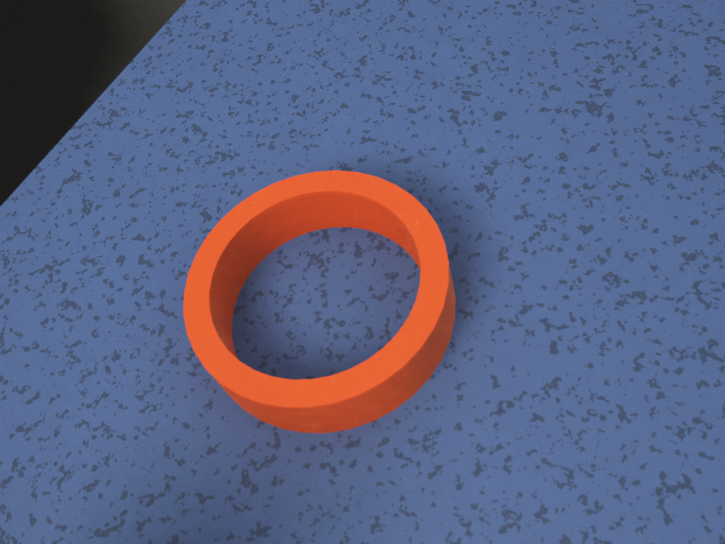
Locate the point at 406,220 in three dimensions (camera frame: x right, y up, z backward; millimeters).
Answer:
(15, 18, -281)

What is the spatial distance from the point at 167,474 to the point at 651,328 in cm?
17.4

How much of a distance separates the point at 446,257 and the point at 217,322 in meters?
0.085

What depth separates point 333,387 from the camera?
25.3 centimetres

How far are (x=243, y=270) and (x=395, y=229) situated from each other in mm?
62

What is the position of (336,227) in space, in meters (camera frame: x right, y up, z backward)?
(-0.010, 0.018, -0.316)

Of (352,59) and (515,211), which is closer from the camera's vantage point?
(515,211)

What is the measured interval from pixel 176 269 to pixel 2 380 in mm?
79

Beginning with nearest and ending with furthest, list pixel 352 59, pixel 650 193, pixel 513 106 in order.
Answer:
1. pixel 650 193
2. pixel 513 106
3. pixel 352 59

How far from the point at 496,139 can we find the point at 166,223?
0.142 m

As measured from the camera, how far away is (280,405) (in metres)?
0.254

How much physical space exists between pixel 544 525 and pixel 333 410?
2.92 inches

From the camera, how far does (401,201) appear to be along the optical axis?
0.286m

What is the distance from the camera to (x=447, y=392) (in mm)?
271

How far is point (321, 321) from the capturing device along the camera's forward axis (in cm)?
29.5

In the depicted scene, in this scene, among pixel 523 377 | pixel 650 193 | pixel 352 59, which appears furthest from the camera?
pixel 352 59

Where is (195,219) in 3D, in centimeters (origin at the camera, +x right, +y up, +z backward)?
(-7.0, 2.2, -33.2)

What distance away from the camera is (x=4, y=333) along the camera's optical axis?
32.1 cm

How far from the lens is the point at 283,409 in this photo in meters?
0.256

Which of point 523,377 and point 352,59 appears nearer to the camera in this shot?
point 523,377

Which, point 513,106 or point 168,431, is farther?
point 513,106

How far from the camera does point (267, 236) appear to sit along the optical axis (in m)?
0.308

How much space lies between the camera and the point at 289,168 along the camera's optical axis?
337 millimetres
